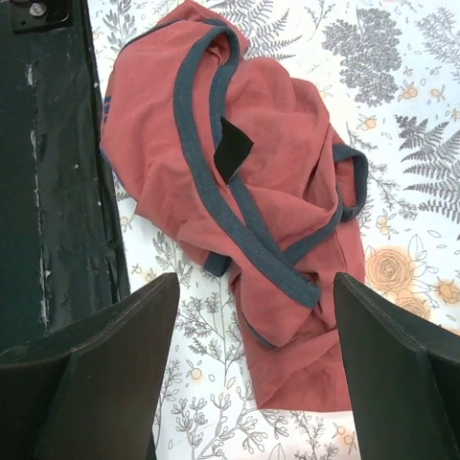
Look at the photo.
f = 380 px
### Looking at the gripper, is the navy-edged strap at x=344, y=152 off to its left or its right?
right

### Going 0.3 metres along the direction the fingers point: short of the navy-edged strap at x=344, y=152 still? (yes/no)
No

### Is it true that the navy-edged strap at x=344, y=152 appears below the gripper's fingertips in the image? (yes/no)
No

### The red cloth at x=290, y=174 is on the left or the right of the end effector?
right

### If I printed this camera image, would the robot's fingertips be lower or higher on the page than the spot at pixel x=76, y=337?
Higher

